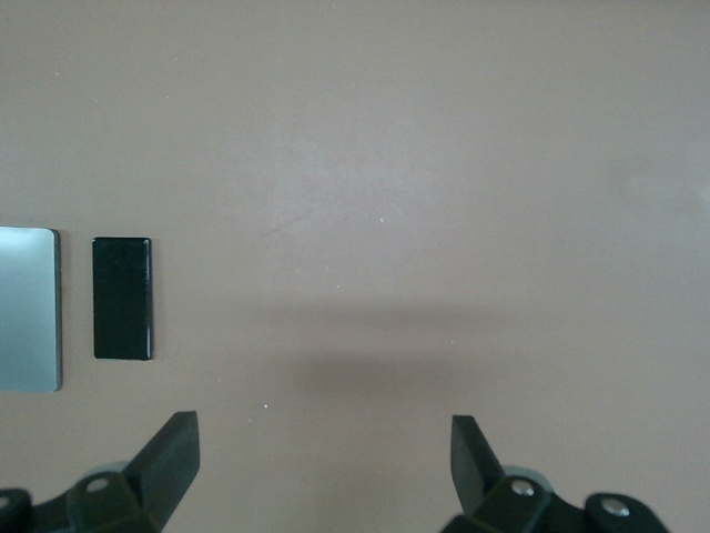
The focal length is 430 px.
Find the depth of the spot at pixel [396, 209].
53.9 cm

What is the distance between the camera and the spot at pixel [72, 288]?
54.7 cm

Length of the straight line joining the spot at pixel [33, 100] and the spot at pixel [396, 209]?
47.0 cm

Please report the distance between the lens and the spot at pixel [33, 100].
52.8 cm

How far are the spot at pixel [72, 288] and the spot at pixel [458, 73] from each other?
55.8 cm

